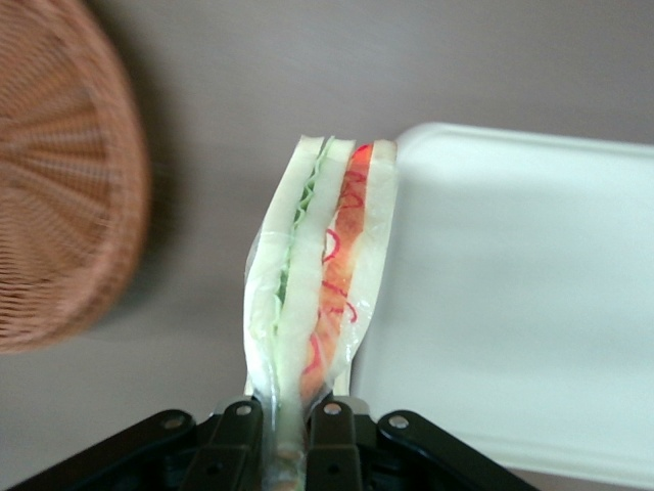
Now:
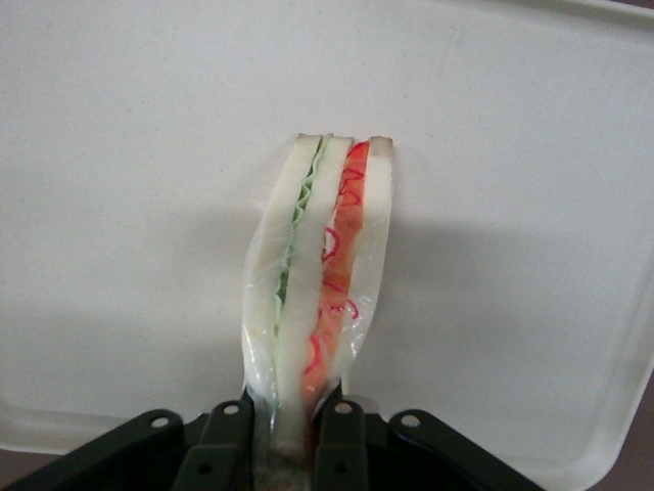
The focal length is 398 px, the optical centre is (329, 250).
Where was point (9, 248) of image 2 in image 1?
[400, 326]
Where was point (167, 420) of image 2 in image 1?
on the gripper
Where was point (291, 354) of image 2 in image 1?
moved
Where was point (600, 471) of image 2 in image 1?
out of view
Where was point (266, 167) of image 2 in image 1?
[581, 278]
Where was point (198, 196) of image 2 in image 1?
[531, 296]
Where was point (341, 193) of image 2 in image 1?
moved
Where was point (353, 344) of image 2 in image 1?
moved
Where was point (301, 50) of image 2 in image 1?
[622, 205]
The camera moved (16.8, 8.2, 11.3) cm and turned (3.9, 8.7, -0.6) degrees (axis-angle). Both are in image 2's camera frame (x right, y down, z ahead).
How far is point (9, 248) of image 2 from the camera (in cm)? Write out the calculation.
In image 1: (400, 326)
Lens distortion: small
With the camera's turn undone = (400, 326) rotated by (-3.9, -8.7, 0.6) degrees = (338, 354)
Parallax in x = 338 - 9 = 329 px
Pixels from centre = 338 - 329 = 9 px
Depth = (focal length * move right - pixels from centre * move ahead) / parallax = (398 * 16.8 - 9 * 11.3) / 329 = (6686.4 - 101.7) / 329 = 6584.7 / 329 = 20.0 cm
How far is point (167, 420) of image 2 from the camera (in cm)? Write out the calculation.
In image 1: it moves with the camera, so can't triangulate
Depth ~ 11.0 cm
